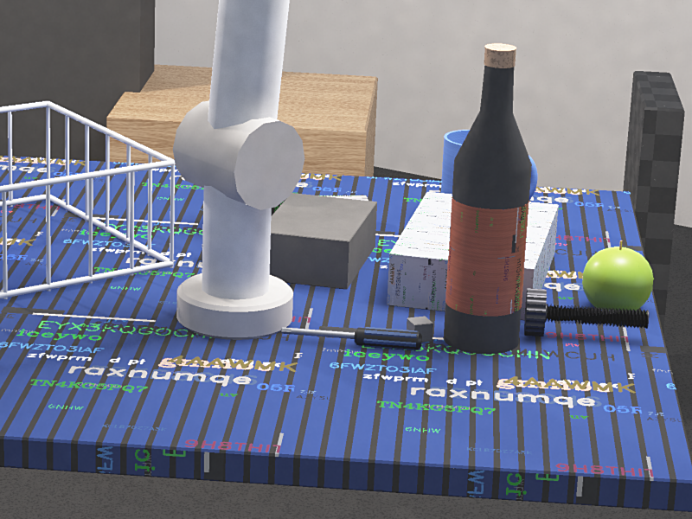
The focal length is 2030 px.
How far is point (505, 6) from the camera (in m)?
5.255
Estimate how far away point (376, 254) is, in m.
2.288
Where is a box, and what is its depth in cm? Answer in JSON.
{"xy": [321, 240], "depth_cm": 216.2}
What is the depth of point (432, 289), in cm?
211.6
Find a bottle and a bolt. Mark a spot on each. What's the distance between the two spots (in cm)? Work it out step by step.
Bottle: at (489, 220), depth ≈ 196.6 cm
Bolt: at (572, 314), depth ≈ 205.2 cm
Difference across the image ≈ 13.0 cm
Depth difference = 205.2 − 196.6 = 8.6 cm
Distance = √(difference across the image² + depth difference²) = √(13.0² + 8.6²) = 15.6 cm
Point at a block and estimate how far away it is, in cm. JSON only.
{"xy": [421, 327], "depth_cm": 202.8}
